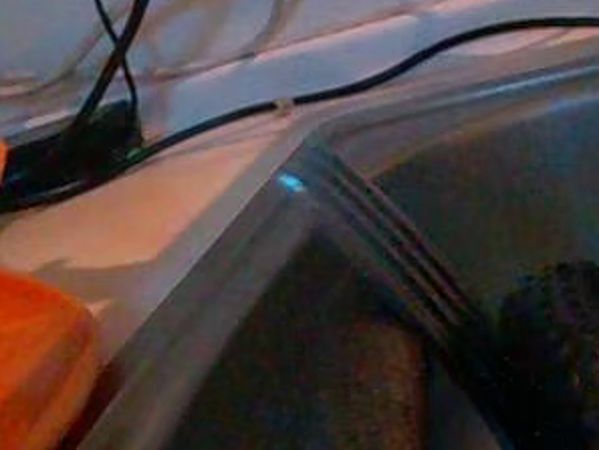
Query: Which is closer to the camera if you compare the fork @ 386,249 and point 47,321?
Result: The fork @ 386,249.
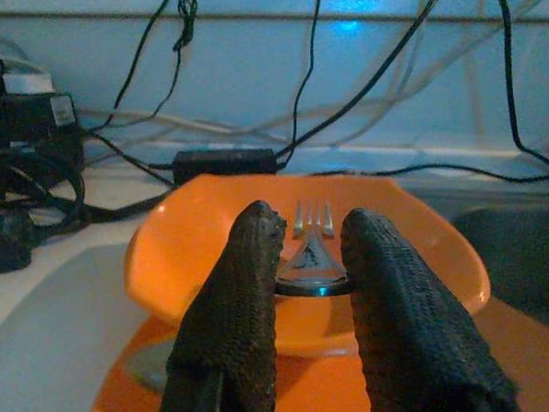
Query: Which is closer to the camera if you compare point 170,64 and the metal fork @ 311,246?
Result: The metal fork @ 311,246.
